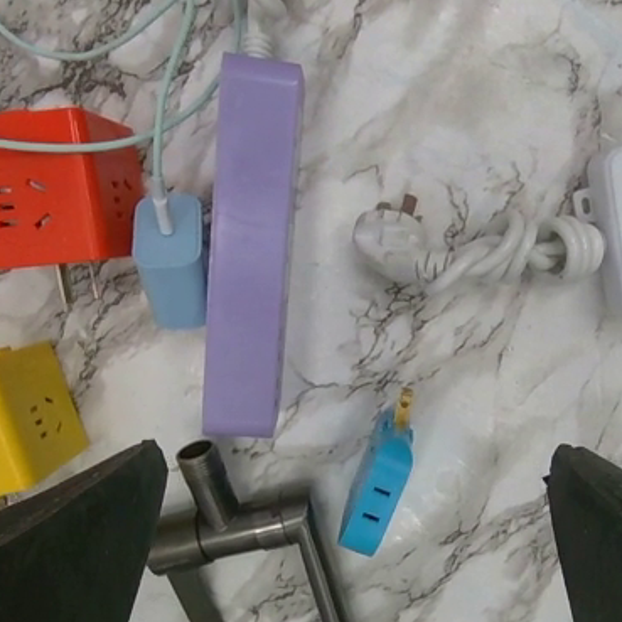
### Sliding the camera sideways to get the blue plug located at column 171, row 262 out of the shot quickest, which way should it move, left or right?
right

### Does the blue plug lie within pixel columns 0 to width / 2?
yes

